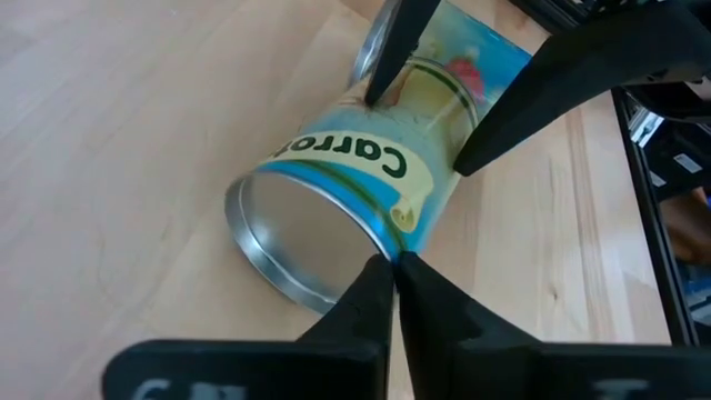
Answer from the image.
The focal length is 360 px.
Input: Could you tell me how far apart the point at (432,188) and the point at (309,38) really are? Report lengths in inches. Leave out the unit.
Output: 6.3
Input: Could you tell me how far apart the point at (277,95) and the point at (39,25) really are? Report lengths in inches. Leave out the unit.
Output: 4.1
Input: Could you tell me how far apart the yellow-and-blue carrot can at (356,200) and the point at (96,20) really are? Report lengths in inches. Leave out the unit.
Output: 6.5
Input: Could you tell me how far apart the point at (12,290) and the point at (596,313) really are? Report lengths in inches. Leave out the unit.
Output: 11.8
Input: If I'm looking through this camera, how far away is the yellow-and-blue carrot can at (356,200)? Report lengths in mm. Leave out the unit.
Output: 103
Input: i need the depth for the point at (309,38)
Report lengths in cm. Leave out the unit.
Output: 23.3
